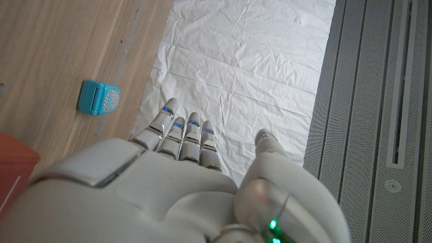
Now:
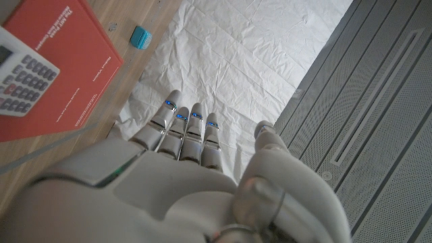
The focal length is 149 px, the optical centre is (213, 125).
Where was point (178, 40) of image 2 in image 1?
[165, 87]
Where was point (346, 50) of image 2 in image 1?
[339, 42]
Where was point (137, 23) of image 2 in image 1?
[84, 76]
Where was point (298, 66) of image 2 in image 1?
[309, 69]
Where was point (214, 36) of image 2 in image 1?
[206, 68]
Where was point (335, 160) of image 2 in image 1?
[394, 163]
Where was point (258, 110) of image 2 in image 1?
[282, 134]
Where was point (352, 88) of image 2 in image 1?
[367, 74]
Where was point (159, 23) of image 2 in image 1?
[134, 72]
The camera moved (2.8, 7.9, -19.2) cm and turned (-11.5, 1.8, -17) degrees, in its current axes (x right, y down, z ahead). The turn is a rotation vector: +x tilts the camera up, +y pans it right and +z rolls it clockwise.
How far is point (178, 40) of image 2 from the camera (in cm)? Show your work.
Match in image 1: (165, 87)
Lens distortion: small, but non-square pixels can throw off triangulation
Depth by eye ≈ 75.6 cm
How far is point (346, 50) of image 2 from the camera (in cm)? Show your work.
Match in image 1: (339, 42)
Lens distortion: small, but non-square pixels can throw off triangulation
Depth by eye ≈ 167.4 cm
